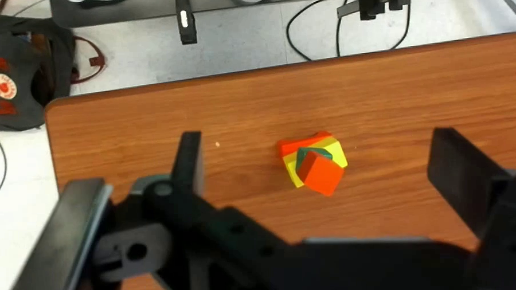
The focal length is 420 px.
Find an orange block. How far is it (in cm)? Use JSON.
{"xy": [319, 173], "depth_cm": 43.2}
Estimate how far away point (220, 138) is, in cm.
50.1
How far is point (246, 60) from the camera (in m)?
1.304
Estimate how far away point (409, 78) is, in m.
0.515
